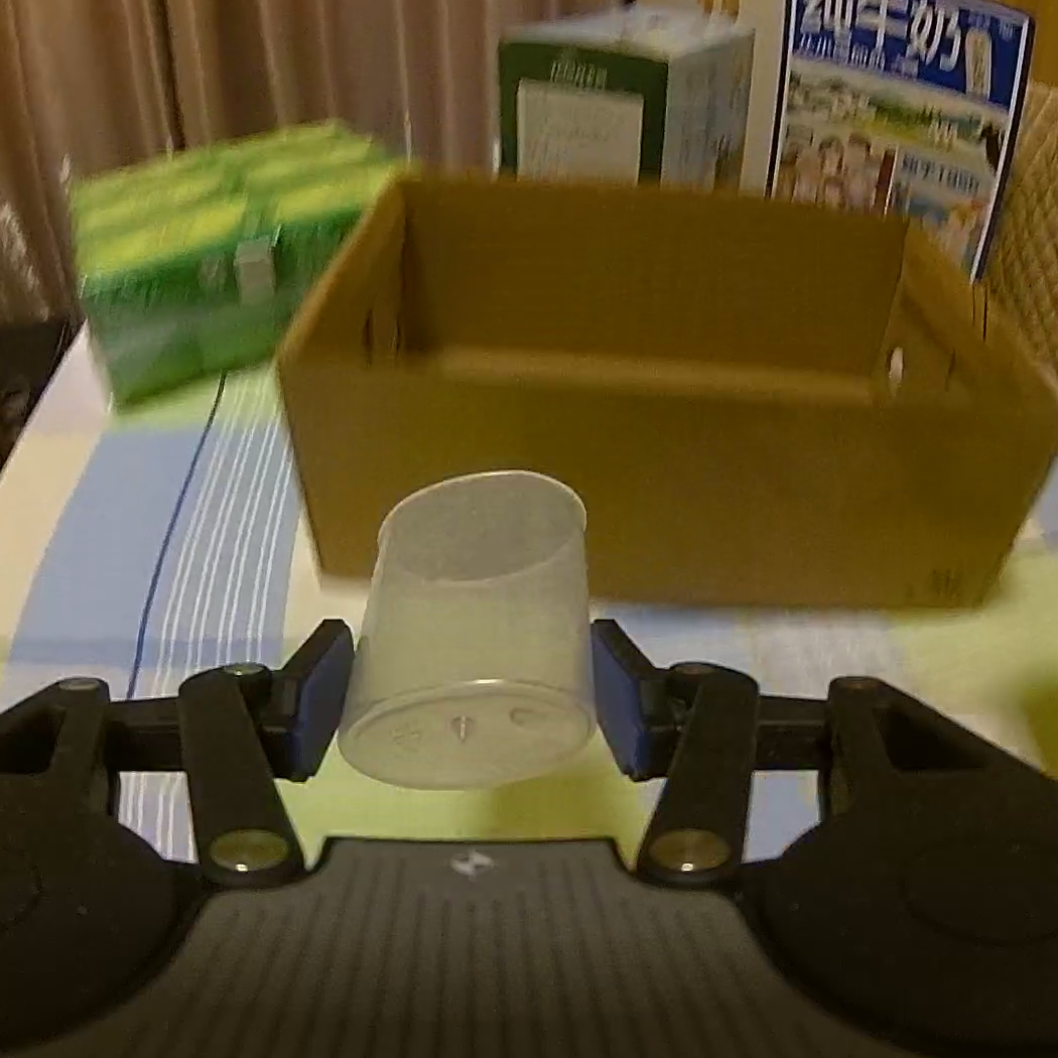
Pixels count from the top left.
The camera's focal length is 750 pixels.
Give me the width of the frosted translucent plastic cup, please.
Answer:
about 0.045m
